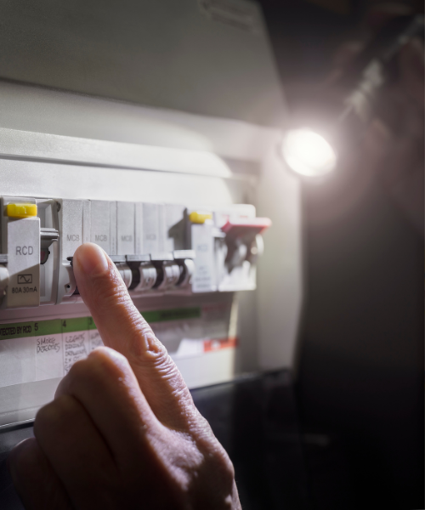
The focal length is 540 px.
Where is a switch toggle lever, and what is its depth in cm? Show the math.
Location: (47, 242)
Edges: (41, 263), (50, 229)
Span in the image = √((50 - 41)² + (263 - 229)²) = 35 px
Actual span ≈ 1.7 cm
Distance from the camera = focal length × actual span / span in the image = 540 × 1.7 / 35 = 26.2 cm
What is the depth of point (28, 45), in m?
0.269
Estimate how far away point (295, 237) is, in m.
0.386
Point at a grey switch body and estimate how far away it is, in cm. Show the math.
Location: (125, 228)
Edges: (125, 202), (126, 254)
Span in the image = √((126 - 125)² + (254 - 202)²) = 52 px
Actual span ≈ 2.8 cm
Distance from the camera = focal length × actual span / span in the image = 540 × 2.8 / 52 = 29.1 cm
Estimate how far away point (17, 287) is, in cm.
24.7
